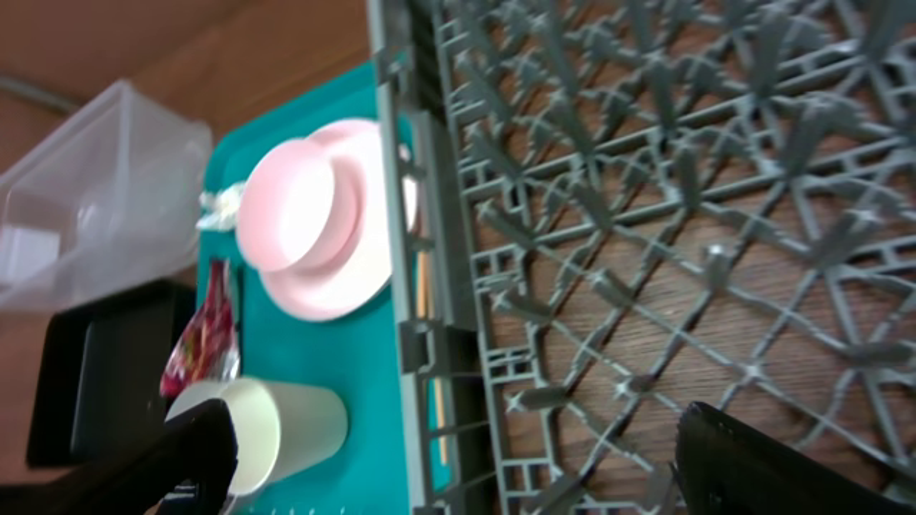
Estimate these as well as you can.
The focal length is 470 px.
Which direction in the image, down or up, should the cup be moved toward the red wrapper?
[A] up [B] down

[A] up

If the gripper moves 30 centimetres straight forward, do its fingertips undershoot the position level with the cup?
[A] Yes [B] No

[B] No

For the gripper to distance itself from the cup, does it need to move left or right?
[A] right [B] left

[A] right

